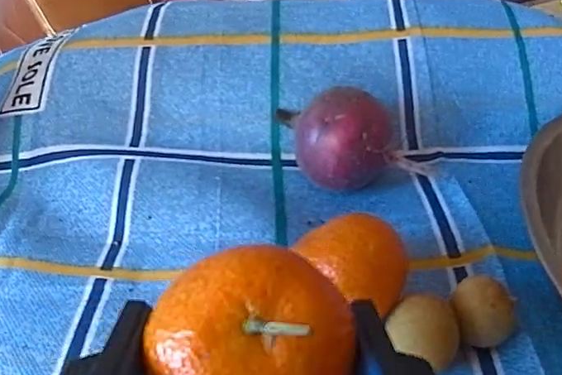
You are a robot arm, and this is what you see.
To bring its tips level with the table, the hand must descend 50 mm.
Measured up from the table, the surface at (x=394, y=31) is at 51 mm.
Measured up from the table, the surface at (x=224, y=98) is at 23 mm.
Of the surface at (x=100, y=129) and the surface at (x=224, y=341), the surface at (x=224, y=341) is higher.
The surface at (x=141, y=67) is 39 mm above the table.
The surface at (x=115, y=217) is 0 mm above the table.
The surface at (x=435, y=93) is 25 mm above the table.
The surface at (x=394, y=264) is 27 mm above the table.
